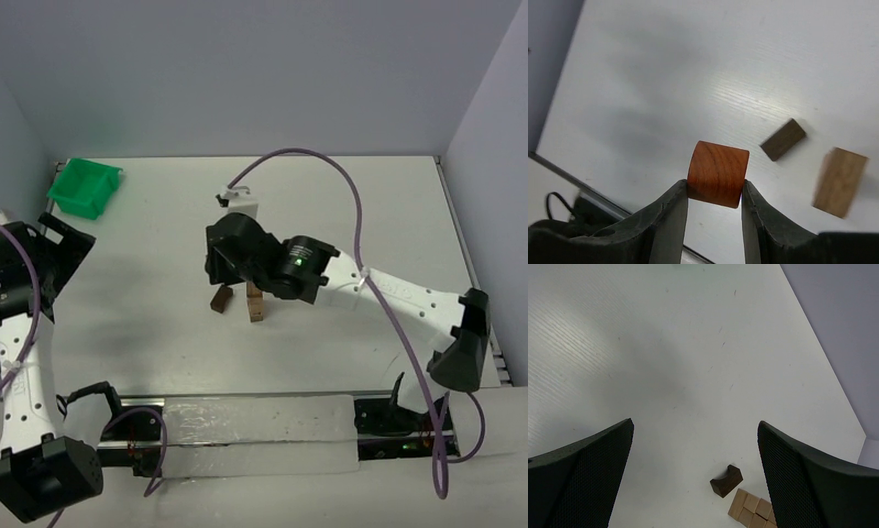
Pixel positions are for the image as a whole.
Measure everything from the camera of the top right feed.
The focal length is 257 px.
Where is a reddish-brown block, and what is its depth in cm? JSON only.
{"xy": [717, 171], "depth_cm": 14.5}
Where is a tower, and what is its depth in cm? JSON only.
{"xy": [840, 181], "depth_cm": 23.1}
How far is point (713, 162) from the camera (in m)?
0.147
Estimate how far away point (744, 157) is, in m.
0.150
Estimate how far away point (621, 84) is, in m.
0.479
